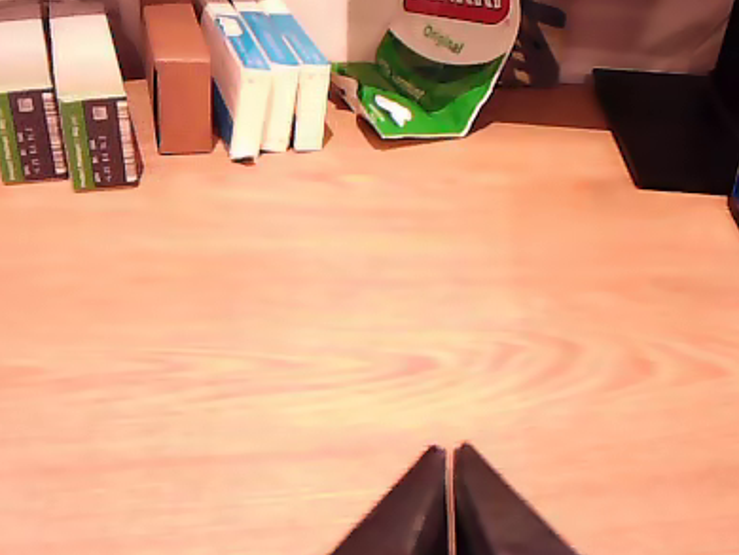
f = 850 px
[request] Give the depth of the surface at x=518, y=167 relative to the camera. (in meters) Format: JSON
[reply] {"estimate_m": 0.50}
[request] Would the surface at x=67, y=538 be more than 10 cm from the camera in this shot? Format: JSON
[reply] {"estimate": true}
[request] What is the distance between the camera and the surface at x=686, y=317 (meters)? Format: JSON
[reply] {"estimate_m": 0.38}
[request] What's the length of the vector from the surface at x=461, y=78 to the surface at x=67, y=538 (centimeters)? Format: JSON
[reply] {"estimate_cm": 38}
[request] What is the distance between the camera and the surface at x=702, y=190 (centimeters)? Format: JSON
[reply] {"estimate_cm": 48}
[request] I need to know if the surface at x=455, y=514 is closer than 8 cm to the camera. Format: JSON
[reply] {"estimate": false}
